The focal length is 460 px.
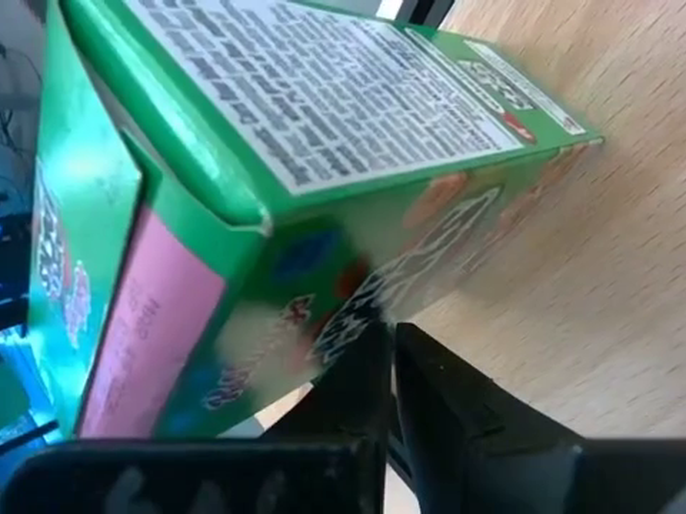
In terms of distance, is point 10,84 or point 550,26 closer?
point 550,26

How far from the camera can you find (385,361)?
3.26 inches

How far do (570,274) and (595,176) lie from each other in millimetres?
30

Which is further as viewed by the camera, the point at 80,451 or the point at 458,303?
the point at 458,303

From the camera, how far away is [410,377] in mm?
84

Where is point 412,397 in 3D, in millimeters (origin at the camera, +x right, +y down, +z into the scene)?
(13, 26, 84)

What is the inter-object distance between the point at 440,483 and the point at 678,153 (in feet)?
0.336

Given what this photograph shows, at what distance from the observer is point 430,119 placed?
6.9cm

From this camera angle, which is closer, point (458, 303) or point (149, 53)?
point (149, 53)

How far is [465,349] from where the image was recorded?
170 mm

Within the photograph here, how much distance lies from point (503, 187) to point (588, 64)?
0.064m

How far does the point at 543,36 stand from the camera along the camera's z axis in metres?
0.126

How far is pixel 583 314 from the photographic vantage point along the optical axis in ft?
0.455

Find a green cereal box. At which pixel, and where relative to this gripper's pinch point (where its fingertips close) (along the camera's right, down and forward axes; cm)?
[246, 186], offset (-2.0, -2.6, -6.8)

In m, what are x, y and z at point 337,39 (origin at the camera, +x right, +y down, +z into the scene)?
(-0.001, -0.033, 0.071)

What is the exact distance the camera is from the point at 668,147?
0.115 meters

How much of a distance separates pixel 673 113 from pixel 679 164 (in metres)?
0.013

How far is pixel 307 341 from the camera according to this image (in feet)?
0.263
